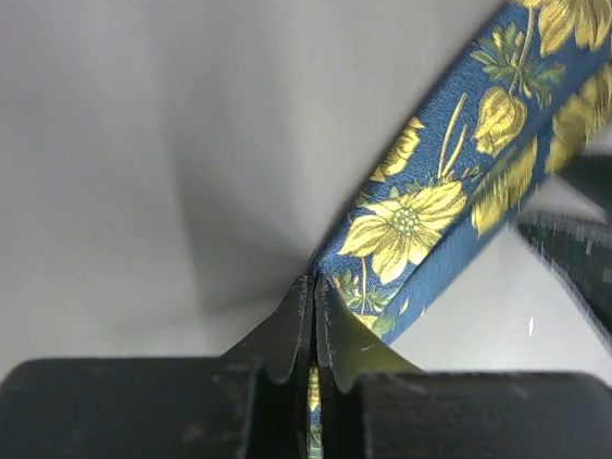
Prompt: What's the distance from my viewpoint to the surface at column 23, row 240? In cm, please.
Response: Its depth is about 10.8 centimeters.

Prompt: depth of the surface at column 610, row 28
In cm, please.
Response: Looks like 14.8 centimeters.

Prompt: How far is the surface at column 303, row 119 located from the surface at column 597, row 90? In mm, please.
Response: Straight line: 121 millimeters.

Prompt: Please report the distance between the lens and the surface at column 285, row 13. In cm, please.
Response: The camera is 10.7 centimeters from the surface at column 285, row 13.

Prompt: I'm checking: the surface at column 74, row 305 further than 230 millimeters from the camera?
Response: nope

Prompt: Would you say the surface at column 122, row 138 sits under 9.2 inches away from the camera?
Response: yep

